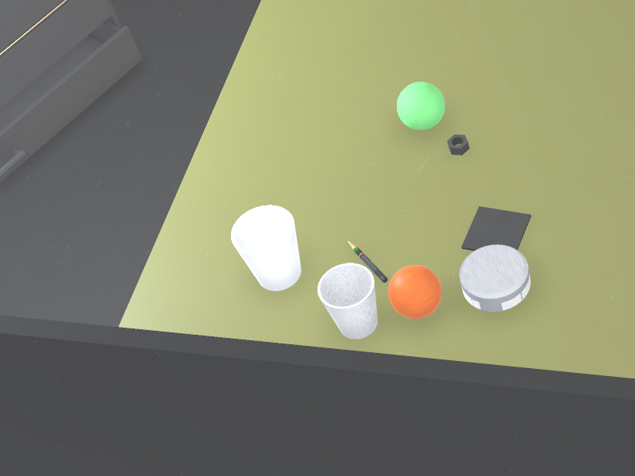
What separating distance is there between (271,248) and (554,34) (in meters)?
0.534

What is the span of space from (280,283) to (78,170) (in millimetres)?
1294

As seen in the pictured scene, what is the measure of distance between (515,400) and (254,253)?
2.205 ft

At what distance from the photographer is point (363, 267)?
1752 mm

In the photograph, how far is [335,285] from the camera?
69.90 inches

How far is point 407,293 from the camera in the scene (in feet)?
5.692

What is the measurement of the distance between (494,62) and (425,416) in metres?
0.923

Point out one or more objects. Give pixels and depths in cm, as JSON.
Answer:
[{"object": "cup", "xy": [348, 293], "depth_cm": 179.1}, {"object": "nut", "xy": [456, 141], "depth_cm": 195.5}]

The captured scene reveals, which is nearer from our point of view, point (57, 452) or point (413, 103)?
point (57, 452)

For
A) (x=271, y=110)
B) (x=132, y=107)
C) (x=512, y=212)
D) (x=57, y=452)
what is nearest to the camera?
(x=57, y=452)

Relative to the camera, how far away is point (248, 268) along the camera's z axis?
6.228 ft

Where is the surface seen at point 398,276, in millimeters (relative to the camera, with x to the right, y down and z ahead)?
(98, 47, 1750)

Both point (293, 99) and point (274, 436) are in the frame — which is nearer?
point (274, 436)

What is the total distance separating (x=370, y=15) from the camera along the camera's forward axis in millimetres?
2176

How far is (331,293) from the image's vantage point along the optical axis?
177.5cm

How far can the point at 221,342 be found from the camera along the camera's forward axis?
1.259 m

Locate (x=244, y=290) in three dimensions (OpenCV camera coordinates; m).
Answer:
(-0.096, 0.069, 1.875)

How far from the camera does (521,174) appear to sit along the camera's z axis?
74.73 inches
